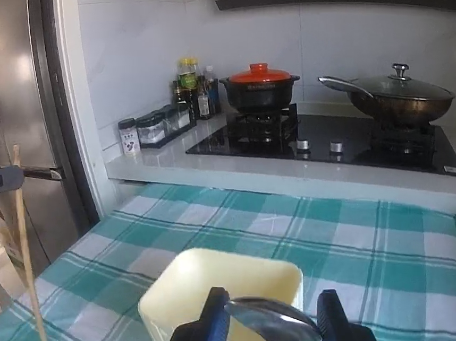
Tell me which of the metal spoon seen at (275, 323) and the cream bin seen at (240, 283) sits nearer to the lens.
metal spoon
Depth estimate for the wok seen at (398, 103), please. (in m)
0.733
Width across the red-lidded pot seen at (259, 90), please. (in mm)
207
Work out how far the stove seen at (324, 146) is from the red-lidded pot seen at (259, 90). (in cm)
24.9
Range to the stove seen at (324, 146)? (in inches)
34.5
